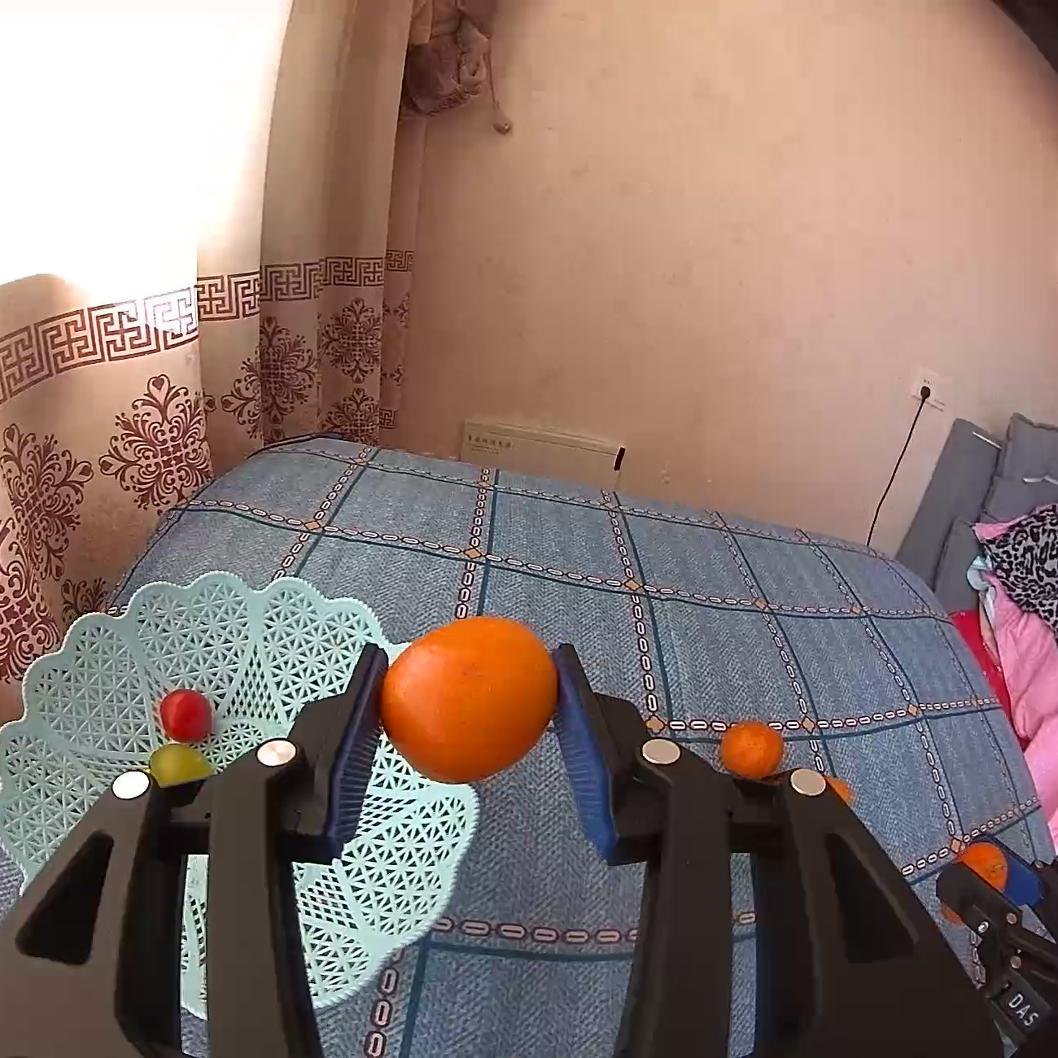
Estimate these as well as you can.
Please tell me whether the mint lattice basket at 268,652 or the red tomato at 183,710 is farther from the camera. mint lattice basket
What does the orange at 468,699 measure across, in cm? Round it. 4
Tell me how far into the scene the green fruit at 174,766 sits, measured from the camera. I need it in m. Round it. 0.18
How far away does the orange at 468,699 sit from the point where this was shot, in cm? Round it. 10
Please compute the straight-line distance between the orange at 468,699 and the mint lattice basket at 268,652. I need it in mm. 195
